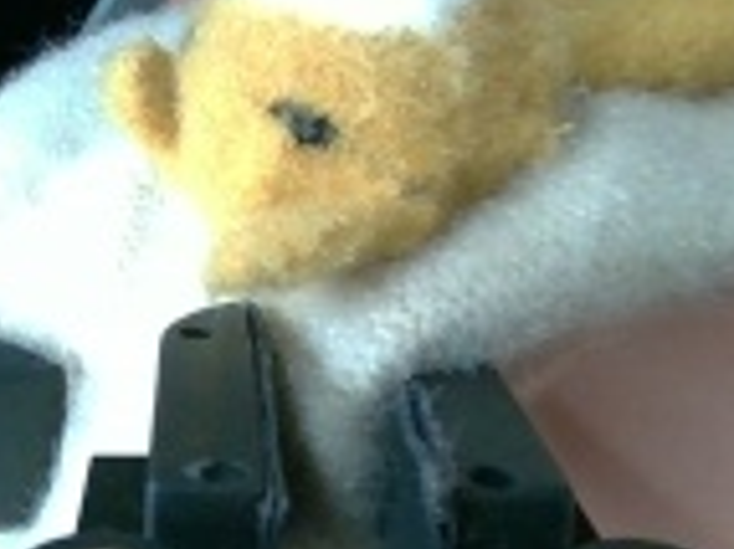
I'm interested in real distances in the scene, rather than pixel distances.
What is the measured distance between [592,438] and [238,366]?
15.1 centimetres

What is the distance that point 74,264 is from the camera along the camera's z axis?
5.26 inches

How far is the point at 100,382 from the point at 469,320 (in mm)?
54

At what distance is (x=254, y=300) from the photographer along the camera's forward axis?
10.1cm

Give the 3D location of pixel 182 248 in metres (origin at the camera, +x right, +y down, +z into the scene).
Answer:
(-0.022, -0.003, 0.130)

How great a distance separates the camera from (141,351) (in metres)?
0.129

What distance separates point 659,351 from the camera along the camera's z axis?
22.4 cm

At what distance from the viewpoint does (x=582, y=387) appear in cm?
23.2

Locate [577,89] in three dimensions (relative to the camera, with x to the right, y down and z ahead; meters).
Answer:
(0.018, -0.016, 0.103)

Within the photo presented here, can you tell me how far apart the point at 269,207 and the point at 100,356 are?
0.138 ft

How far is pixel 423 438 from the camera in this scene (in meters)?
0.087

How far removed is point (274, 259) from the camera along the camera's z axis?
3.91 inches

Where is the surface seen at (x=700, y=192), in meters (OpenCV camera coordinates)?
(0.027, -0.007, 0.096)

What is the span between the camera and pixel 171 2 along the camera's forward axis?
9.06 inches

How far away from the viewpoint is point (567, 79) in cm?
10.2

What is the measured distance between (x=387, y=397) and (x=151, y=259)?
0.153 feet
